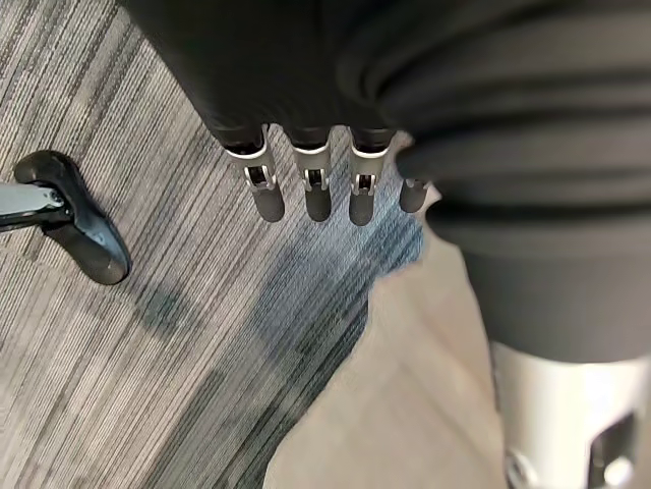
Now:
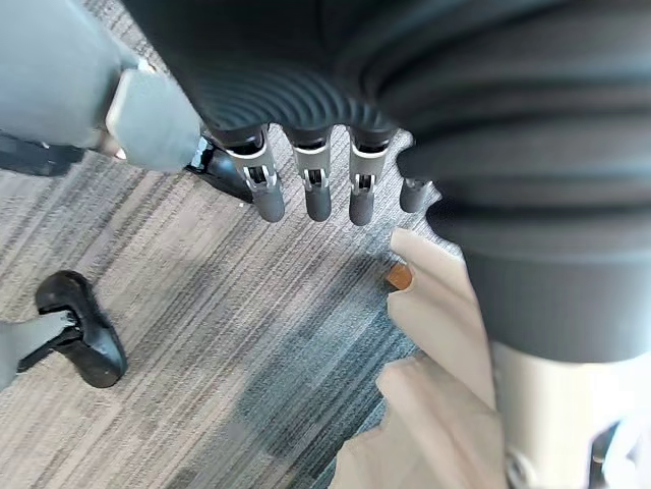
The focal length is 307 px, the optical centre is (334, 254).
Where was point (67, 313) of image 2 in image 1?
[52, 191]
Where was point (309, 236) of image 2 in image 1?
hidden
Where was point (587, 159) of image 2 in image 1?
on the gripper
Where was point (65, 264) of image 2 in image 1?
[41, 143]
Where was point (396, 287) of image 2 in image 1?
hidden
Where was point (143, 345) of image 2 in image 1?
[146, 236]
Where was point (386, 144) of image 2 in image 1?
on the gripper
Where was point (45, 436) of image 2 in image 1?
[61, 344]
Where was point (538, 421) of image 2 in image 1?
on the gripper
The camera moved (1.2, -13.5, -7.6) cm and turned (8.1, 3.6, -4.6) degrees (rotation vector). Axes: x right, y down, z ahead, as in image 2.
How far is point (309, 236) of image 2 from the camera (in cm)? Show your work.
Match in image 1: hidden, so can't triangulate
Depth ~ 50.5 cm
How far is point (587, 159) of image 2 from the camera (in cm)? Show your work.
Match in image 1: it moves with the camera, so can't triangulate
Depth ~ 4.3 cm
